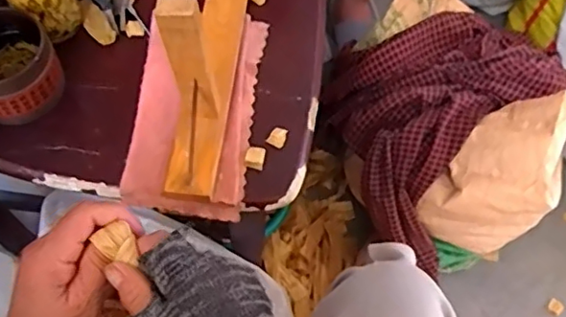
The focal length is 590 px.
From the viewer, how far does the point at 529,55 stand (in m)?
0.836

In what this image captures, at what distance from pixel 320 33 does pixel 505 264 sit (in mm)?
576

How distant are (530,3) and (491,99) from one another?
0.365 meters

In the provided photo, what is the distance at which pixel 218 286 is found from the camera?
13.50 inches

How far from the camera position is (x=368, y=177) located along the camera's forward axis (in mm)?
885

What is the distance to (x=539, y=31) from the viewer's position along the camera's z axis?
112.5cm

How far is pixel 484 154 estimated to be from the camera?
2.702 feet

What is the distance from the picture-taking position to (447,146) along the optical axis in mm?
840

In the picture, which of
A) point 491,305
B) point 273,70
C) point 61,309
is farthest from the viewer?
point 491,305

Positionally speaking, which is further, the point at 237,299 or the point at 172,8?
the point at 172,8

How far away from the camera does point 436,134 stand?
0.837 m

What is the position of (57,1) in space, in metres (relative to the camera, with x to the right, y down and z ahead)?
(-0.242, -0.168, 0.619)

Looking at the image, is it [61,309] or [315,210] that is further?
[315,210]

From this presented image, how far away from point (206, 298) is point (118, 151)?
0.987ft

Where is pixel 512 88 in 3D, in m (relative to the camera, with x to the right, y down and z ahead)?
(0.326, -0.100, 0.861)

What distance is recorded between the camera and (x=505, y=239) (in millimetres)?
960

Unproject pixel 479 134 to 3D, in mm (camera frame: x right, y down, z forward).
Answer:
(272, -33, 836)

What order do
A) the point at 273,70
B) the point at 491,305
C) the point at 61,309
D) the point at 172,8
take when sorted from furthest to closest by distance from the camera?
the point at 491,305 > the point at 273,70 > the point at 172,8 > the point at 61,309

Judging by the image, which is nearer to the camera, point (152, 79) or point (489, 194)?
point (152, 79)

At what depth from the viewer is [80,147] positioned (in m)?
0.600

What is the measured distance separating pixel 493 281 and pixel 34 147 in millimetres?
759

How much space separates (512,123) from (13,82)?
639 mm

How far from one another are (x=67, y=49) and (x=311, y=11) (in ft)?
0.919
